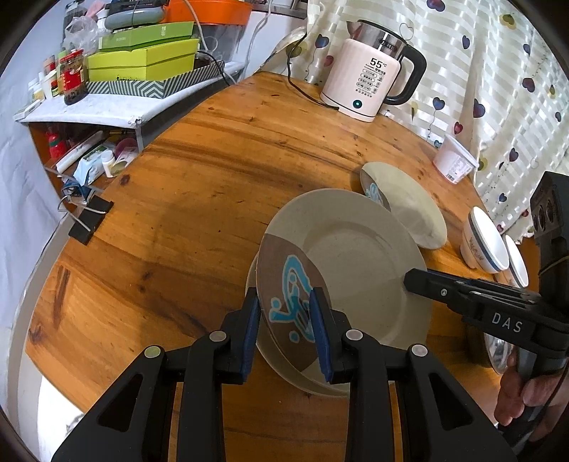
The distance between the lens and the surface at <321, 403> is 12 centimeters.
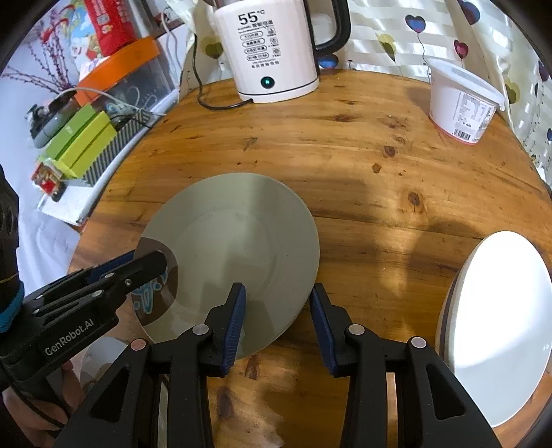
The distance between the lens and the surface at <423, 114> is 21 centimeters.
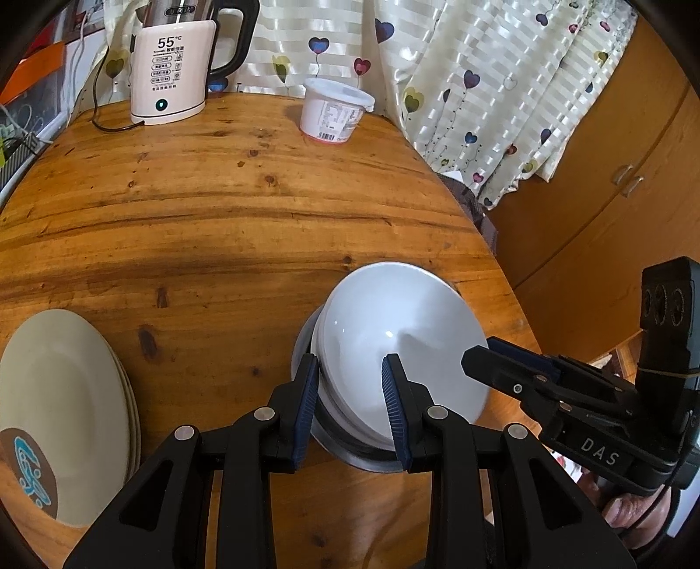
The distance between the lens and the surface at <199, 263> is 20 centimeters.
